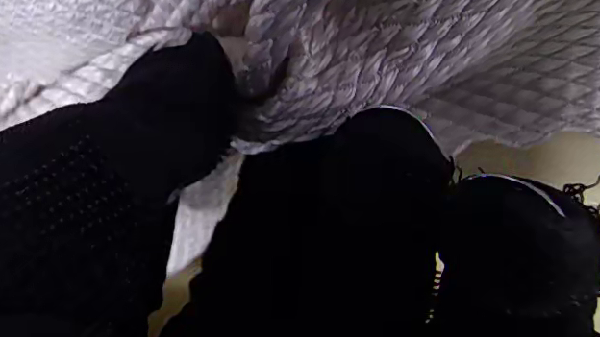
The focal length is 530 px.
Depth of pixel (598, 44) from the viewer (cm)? approx. 10.8 cm
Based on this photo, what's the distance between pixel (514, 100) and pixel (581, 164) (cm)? approx. 2.6 cm
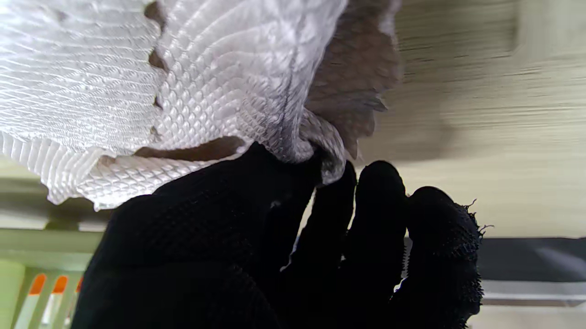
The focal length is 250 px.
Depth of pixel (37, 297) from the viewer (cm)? approx. 20.6 cm
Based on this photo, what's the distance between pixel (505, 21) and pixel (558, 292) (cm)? approx. 75.2 cm
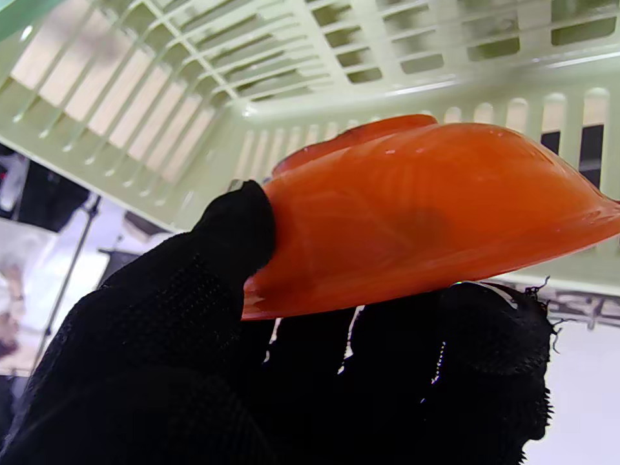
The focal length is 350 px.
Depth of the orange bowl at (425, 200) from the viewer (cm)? approx. 9.2 cm
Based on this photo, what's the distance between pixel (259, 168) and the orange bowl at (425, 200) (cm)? approx. 29.2 cm
